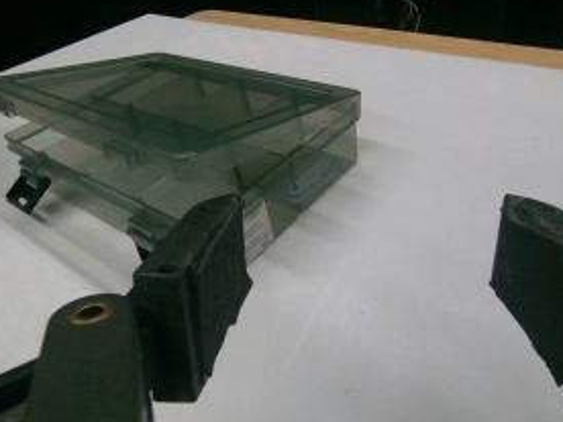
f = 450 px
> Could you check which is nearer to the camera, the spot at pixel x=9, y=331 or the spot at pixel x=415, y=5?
spot at pixel x=9, y=331
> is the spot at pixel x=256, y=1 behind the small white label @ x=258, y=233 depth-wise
Yes
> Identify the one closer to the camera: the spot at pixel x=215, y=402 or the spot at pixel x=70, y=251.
spot at pixel x=215, y=402
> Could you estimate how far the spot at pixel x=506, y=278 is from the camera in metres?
0.091
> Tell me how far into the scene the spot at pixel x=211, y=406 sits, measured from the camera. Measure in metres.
0.178
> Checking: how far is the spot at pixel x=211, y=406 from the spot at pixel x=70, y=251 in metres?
0.142
